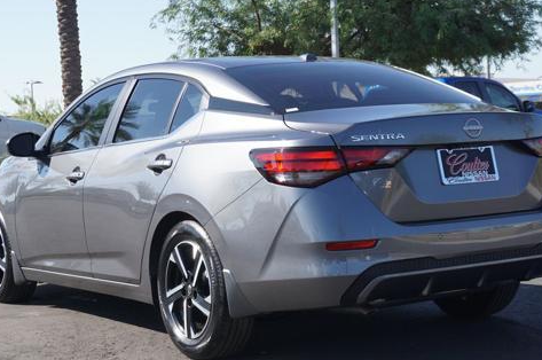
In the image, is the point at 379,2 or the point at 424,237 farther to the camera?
the point at 379,2

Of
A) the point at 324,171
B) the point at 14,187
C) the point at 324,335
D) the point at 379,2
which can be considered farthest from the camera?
the point at 379,2

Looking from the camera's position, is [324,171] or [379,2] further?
[379,2]

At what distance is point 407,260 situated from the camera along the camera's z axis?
5051 millimetres

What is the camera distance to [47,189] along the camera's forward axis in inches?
277

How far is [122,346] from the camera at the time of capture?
6267 mm

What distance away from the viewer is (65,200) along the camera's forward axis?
6797 millimetres

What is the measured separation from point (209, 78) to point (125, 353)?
5.30 ft

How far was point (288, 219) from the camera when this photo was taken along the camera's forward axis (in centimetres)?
505

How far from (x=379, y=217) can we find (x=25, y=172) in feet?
10.7

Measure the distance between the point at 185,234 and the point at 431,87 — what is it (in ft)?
5.53

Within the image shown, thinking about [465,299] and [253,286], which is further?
[465,299]

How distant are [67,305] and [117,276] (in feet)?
5.60

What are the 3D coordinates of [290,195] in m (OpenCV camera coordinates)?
(0.09, 0.07, 5.05)

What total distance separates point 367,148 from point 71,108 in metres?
2.90

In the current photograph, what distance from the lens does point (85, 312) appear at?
7529mm

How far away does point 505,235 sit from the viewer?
17.4 ft

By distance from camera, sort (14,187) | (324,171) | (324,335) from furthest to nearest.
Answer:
(14,187) → (324,335) → (324,171)

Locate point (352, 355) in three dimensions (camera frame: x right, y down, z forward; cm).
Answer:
(43, 93, 570)

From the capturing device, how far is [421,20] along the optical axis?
28088mm

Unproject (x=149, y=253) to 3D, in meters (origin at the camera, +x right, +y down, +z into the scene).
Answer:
(-0.67, 0.41, 5.94)

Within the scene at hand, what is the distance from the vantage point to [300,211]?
16.5 ft

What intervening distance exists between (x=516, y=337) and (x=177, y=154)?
2.14m
